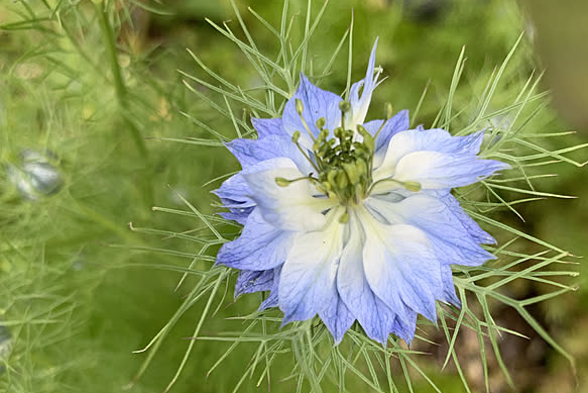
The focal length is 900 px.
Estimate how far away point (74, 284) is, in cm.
20.1
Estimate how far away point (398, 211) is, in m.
0.132
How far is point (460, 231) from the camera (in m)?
0.128
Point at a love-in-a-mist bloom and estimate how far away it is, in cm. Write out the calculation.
Pixel: (352, 213)
Opposite edges: (231, 177), (489, 256)
Apparent size = √((489 − 231)² + (256 − 177)²) = 270 px
Real size ≈ 3.9 cm
Depth = focal length × real size ÷ apparent size = 900 × 3.9 ÷ 270 = 13.0 cm
